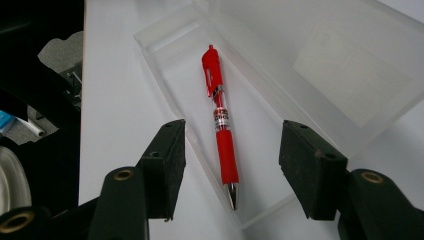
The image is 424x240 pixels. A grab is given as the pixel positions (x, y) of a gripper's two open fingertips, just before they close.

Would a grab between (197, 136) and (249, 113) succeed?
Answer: Yes

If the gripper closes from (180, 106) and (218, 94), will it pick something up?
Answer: No

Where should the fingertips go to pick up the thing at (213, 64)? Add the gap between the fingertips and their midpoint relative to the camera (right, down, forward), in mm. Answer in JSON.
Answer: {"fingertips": [[200, 118], [241, 107]], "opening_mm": 35, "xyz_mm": [7, -5, 178]}

